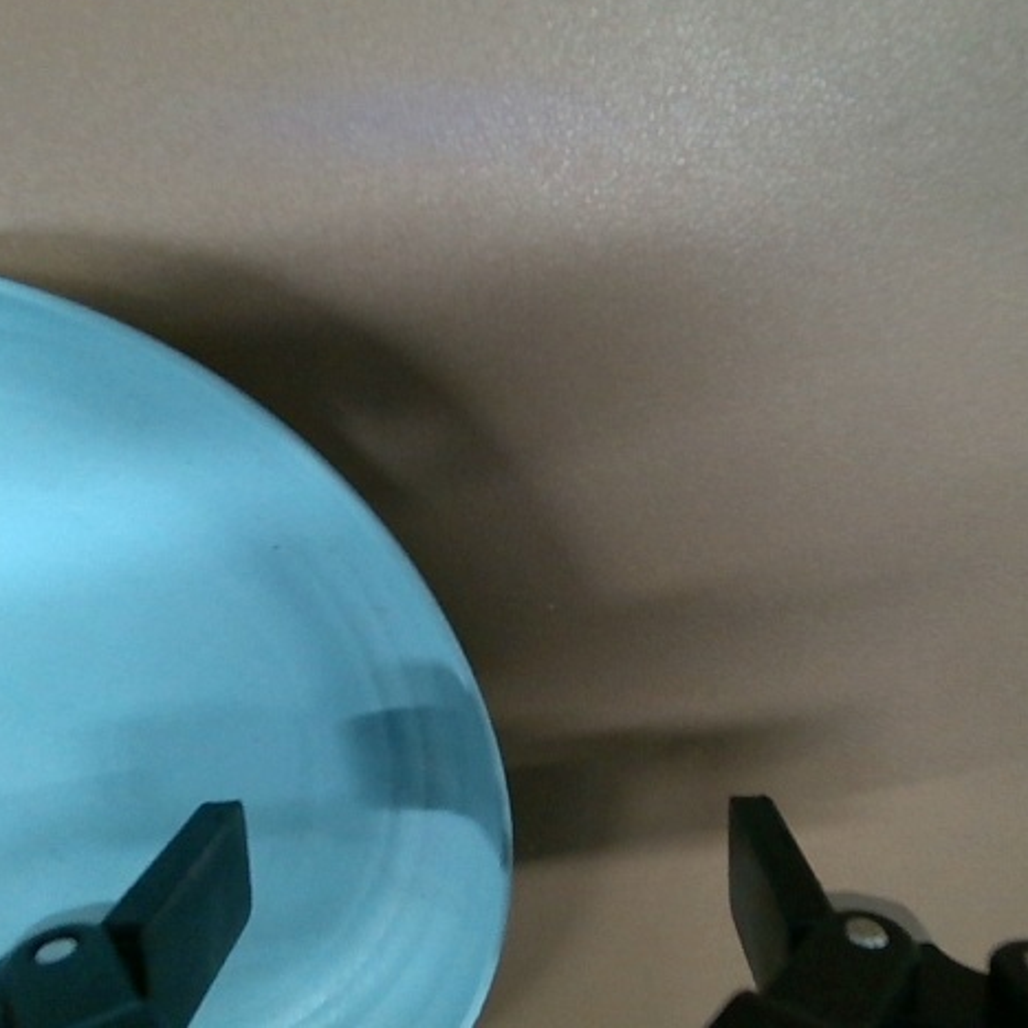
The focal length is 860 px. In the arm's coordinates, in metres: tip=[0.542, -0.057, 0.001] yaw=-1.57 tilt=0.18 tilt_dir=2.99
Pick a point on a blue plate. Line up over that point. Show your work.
Blue plate: at (78, 676)
Spot straight below the gripper: (490, 813)
Offset right in the picture ≈ -0.080 m
Offset up in the picture ≈ 0.026 m
Picture right, in the arm's axes = (cos(yaw), sin(yaw)) = (cos(-1.57), sin(-1.57)) = (0.001, -1.000)
Picture up, in the arm's axes = (-sin(yaw), cos(yaw)) = (1.000, 0.001)
Move = offset right · picture right + offset up · picture up = -0.080 · (0.001, -1.000) + 0.026 · (1.000, 0.001) = (0.026, 0.080) m
Goal = tip + move = (0.542, -0.057) + (0.026, 0.080) = (0.568, 0.023) m
Length of the move = √(0.026² + 0.080²) = 0.084 m
Already lined up (within 0.02 m)? 0.084 ≥ 0.02, so no
